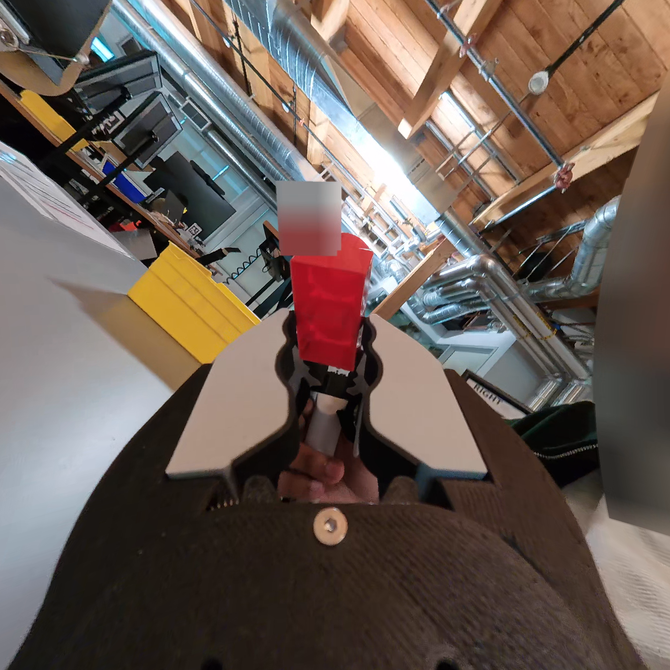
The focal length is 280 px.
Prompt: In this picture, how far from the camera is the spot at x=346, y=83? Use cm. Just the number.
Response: 246

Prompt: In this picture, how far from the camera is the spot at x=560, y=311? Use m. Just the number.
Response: 2.93

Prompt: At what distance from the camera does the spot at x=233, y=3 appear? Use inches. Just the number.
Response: 99

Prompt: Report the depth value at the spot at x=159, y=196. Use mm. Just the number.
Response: 3896

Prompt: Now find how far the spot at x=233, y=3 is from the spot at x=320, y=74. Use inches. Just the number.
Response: 42

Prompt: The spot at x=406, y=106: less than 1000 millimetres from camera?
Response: No.

